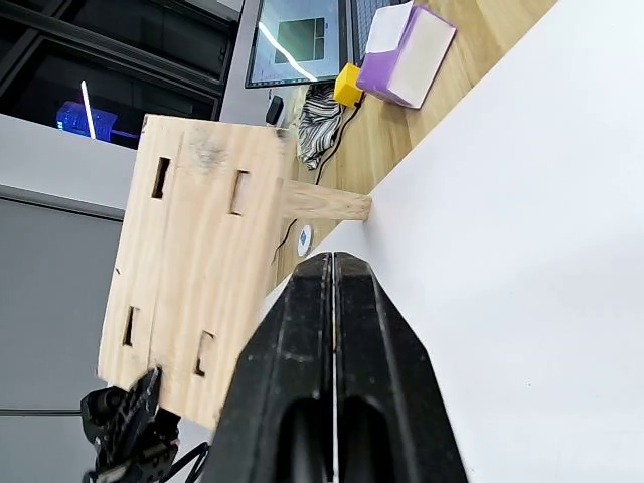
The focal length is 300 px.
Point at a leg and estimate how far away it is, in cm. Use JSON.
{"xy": [324, 201], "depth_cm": 38.3}
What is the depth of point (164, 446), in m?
0.281
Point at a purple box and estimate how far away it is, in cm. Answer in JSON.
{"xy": [408, 51], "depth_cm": 36.2}
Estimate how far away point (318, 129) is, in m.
0.675
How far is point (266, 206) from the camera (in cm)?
25.4
